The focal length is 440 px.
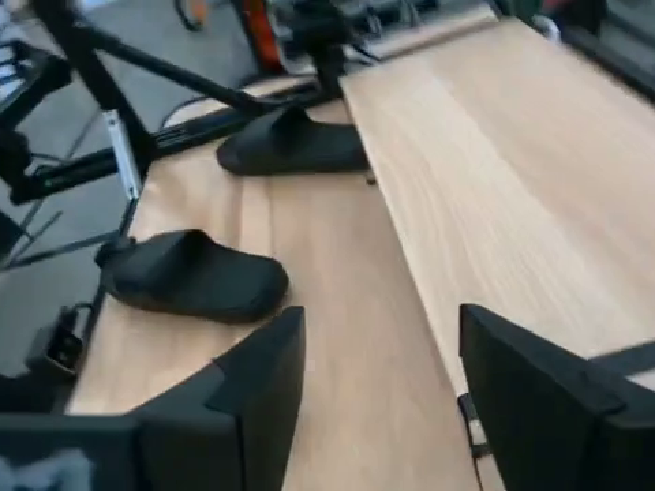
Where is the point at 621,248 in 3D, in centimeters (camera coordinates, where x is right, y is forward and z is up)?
(15.4, 22.4, -0.2)

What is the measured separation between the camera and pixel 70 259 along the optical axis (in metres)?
2.112

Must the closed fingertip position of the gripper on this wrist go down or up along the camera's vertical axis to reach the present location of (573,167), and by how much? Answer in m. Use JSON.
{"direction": "up", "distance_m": 0.069}

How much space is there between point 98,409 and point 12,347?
1.694 metres

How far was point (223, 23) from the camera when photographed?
2697mm

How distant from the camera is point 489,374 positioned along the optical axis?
0.086m

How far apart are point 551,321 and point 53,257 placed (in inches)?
96.48

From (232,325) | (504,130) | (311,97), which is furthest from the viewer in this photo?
(311,97)

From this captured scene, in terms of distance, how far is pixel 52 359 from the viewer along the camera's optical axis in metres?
0.467

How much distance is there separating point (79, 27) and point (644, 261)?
0.755 m

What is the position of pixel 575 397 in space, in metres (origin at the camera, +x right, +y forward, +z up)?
(0.035, 0.060, -0.021)

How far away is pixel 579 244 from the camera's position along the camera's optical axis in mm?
234

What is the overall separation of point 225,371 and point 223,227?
1.847ft

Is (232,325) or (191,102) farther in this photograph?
(191,102)

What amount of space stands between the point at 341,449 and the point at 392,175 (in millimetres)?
223

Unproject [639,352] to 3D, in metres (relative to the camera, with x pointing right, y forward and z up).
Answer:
(0.135, 0.184, -0.046)

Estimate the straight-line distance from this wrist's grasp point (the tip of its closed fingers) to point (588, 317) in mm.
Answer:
146

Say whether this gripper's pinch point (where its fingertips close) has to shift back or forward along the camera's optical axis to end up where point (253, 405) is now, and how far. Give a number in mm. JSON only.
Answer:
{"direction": "back", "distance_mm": 46}

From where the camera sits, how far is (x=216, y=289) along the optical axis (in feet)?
1.583

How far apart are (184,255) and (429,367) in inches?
11.78

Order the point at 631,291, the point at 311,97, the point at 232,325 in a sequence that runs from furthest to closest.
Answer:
1. the point at 311,97
2. the point at 232,325
3. the point at 631,291

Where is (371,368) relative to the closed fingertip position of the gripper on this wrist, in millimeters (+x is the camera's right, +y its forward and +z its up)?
(28, 290, -94)

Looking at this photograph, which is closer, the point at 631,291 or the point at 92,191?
the point at 631,291

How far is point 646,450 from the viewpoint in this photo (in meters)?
0.048

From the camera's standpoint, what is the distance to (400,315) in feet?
1.419

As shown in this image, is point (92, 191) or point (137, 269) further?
point (92, 191)

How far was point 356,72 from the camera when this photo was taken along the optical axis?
467 mm
